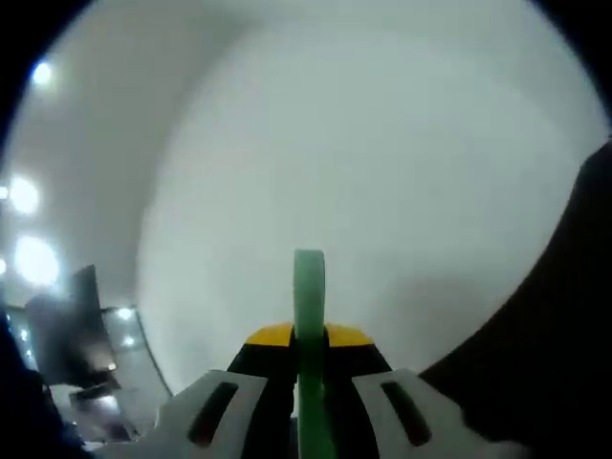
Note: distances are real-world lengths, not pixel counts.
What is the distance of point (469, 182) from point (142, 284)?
6.688 ft

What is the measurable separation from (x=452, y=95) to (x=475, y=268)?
1.102ft

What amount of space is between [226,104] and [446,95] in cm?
72.0

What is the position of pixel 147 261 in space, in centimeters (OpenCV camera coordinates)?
(-116.9, 21.6, 112.8)

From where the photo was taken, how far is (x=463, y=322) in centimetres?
25.7

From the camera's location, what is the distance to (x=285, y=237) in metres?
0.459

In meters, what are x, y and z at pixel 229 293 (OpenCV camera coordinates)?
(-0.243, 0.189, 0.574)

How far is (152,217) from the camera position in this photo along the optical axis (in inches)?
40.76

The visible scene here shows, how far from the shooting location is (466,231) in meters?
0.265

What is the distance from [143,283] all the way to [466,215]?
1948 mm

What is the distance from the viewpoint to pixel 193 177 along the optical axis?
2.316ft

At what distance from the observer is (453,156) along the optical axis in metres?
0.271

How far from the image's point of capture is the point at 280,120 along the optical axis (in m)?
0.474

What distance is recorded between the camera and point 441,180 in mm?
288

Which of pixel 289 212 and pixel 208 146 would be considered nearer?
pixel 289 212

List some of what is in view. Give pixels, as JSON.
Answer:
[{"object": "dustpan handle", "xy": [308, 325]}]

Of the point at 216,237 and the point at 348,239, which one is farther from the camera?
the point at 216,237

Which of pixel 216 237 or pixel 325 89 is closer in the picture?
pixel 325 89
